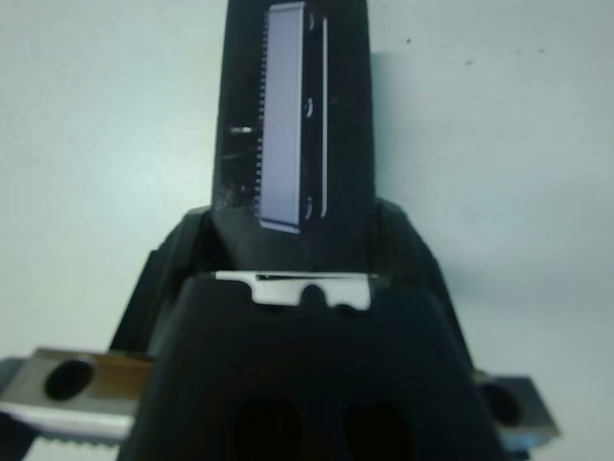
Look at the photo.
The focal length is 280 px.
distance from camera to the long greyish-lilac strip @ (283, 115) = 10.2 cm
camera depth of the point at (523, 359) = 13.9 cm
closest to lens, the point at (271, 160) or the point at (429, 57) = the point at (271, 160)
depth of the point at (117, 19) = 17.0 cm
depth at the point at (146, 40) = 16.7 cm
